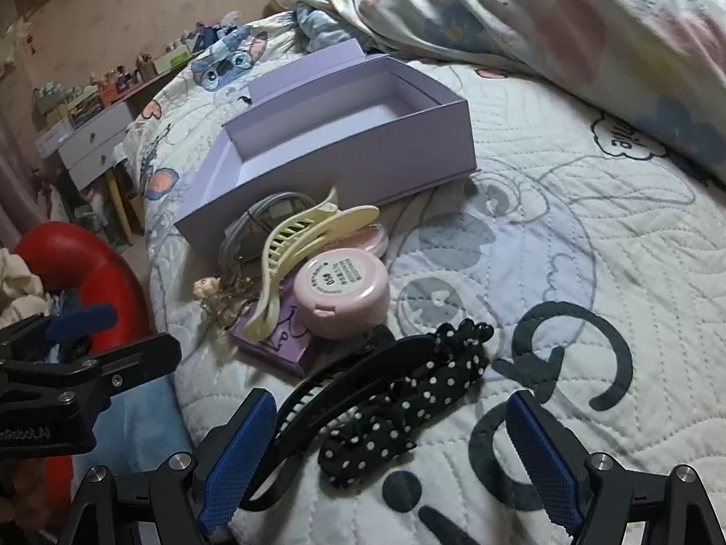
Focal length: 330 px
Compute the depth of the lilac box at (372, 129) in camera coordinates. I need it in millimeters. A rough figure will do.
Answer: 186 mm
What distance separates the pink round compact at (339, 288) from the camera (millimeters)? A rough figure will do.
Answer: 157 mm
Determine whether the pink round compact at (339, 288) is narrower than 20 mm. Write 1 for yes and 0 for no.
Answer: 0
